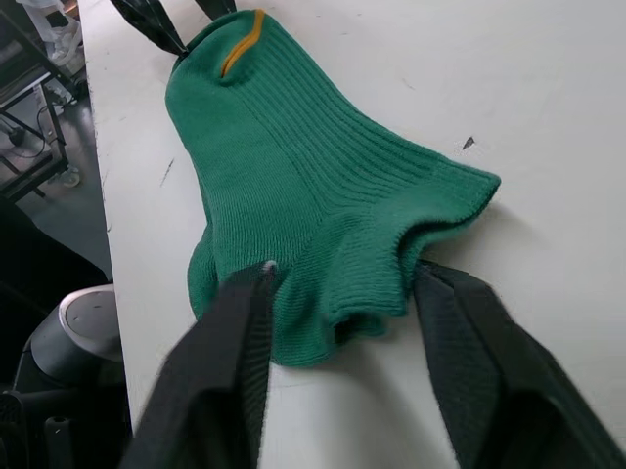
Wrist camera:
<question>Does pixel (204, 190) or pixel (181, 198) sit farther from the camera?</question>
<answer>Pixel (181, 198).</answer>
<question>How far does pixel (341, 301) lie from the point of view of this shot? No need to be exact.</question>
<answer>10cm.</answer>
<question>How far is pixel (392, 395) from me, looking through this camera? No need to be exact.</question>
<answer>11cm.</answer>
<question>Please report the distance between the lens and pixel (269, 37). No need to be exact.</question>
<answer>20cm.</answer>
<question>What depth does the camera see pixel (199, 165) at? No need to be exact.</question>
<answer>17cm.</answer>
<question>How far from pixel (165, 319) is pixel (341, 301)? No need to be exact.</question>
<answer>10cm.</answer>
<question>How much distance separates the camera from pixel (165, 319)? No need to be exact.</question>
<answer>16cm.</answer>
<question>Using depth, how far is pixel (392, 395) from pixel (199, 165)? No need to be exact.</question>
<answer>12cm.</answer>
